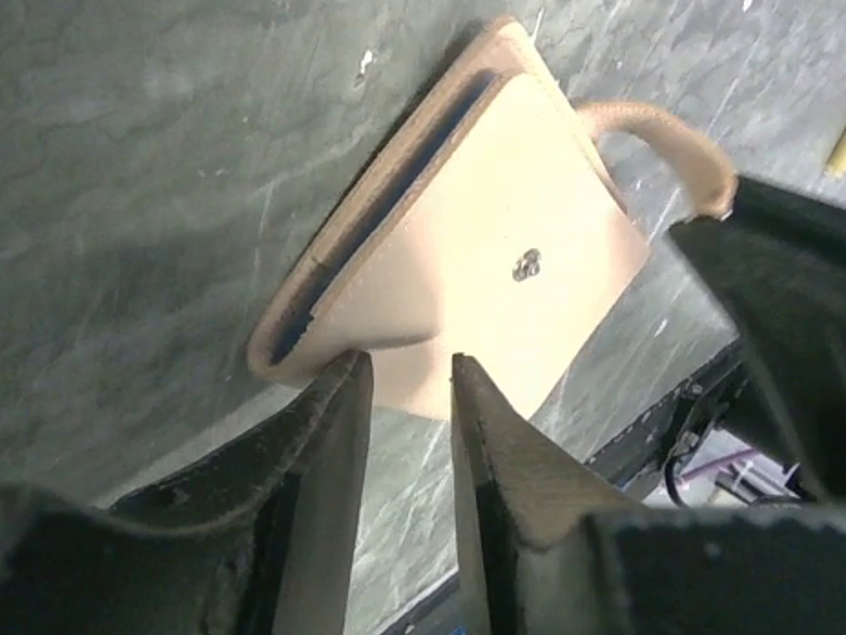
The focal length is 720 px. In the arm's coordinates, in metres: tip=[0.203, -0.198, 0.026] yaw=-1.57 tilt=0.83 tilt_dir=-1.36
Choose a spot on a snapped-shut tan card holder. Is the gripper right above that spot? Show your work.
Snapped-shut tan card holder: at (484, 239)
Where the gripper would land: (398, 339)
Offset right in the image ≈ 0.023 m
Offset up in the image ≈ 0.016 m
Image right, in the arm's axes = (cos(yaw), sin(yaw)) = (cos(-1.57), sin(-1.57)) = (0.001, -1.000)
Image up, in the arm's axes = (-sin(yaw), cos(yaw)) = (1.000, 0.001)
Move = offset right × image right + offset up × image up = 0.023 × (0.001, -1.000) + 0.016 × (1.000, 0.001) = (0.016, -0.023) m
Goal = tip + move = (0.203, -0.198) + (0.016, -0.023) = (0.219, -0.221) m
Distance to move = √(0.016² + (-0.023)²) = 0.028 m
Lined up (within 0.02 m)? 0.028 ≥ 0.02, so no
